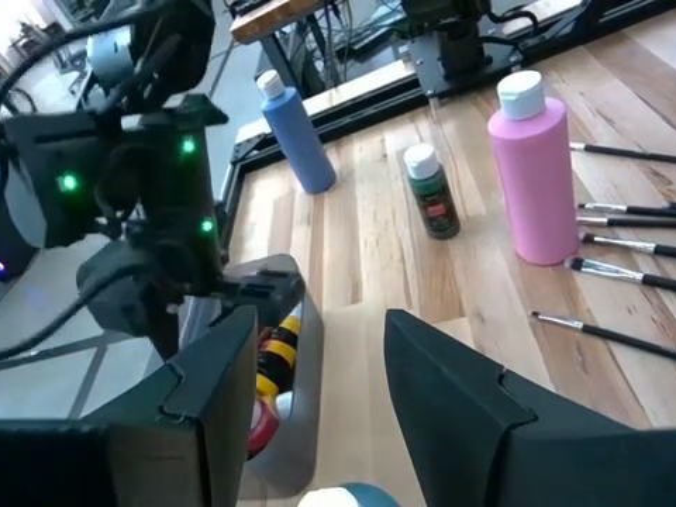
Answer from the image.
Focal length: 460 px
Q: how far forward along the tool axis is the white cap seen at [521, 86] relative to the finger tips
A: It's 22.6 centimetres.
Q: How far does the white cap seen at [521, 86] sit to either side of the jaws?
A: Just about 14.9 centimetres to the right.
Q: In the camera on the hand, the white cap seen at [521, 86] is how much up or down from the gripper center line?
A: Nudge it 6.0 centimetres up.
